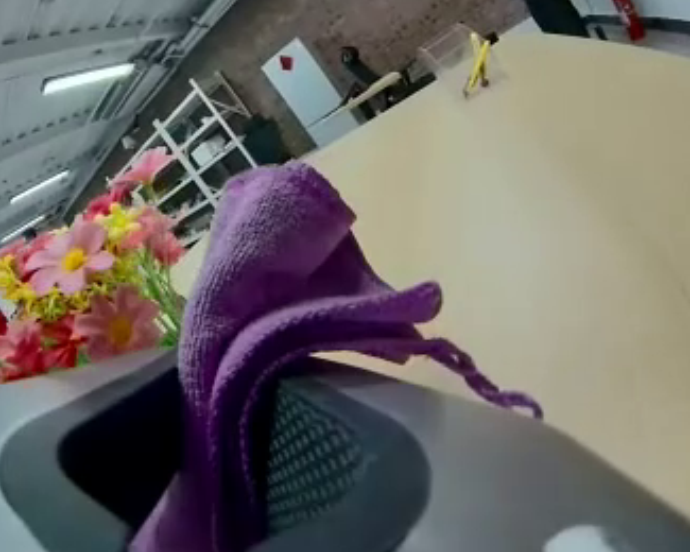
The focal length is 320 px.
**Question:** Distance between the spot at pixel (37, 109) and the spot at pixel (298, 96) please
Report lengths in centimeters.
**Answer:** 338.5 centimeters or so.

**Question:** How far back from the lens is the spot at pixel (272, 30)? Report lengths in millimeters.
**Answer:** About 3219 millimeters from the camera.

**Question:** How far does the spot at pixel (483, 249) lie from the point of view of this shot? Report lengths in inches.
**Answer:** That's 10.5 inches.

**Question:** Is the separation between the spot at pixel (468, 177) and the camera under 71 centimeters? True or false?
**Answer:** True

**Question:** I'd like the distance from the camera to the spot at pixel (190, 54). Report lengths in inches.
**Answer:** The depth is 139.0 inches.

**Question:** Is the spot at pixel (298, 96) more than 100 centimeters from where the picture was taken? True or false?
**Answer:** True

